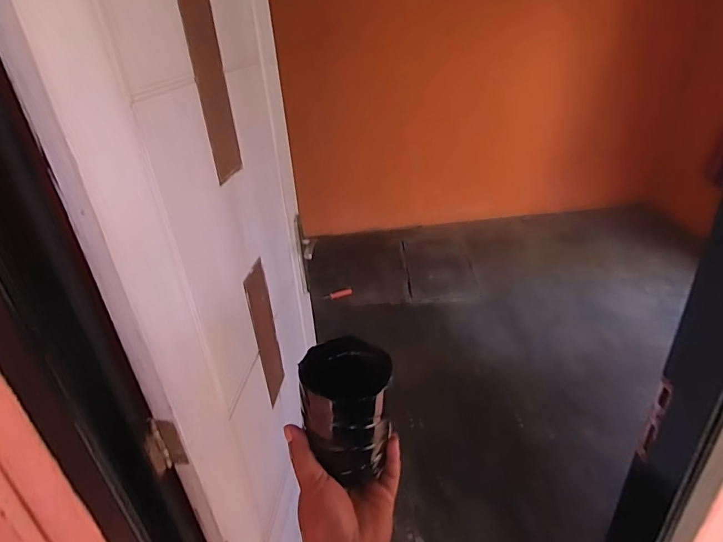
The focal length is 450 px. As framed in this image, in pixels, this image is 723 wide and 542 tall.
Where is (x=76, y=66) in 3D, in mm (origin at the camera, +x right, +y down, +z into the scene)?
(-286, -205, 448)

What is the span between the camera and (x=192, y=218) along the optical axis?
688mm

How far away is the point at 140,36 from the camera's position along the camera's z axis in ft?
1.86

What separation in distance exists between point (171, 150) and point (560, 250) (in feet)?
7.99

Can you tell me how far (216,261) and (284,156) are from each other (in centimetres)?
43.3

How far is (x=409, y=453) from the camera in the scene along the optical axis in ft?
5.37

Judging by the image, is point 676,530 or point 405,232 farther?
point 405,232

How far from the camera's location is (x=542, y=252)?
262.8 cm

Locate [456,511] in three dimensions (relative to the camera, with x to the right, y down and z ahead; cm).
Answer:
(31.5, 79.4, 147.4)

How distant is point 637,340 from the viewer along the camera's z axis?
1.94 m

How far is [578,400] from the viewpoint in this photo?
5.846 ft

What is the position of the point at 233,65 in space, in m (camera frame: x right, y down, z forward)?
(-0.238, -0.383, 0.829)

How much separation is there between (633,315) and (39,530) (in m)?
2.26

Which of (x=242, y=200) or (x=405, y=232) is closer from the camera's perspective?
(x=242, y=200)

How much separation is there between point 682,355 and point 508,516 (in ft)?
3.56

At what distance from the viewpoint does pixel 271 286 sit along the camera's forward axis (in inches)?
40.94

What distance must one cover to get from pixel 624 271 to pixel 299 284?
1.91 m

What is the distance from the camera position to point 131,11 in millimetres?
550

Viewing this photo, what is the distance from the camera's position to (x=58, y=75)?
1.390ft

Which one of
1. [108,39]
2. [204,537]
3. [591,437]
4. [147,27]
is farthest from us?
[591,437]

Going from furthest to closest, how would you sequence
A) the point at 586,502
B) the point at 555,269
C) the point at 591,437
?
the point at 555,269 → the point at 591,437 → the point at 586,502

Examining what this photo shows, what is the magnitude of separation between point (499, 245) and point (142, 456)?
247.7 cm
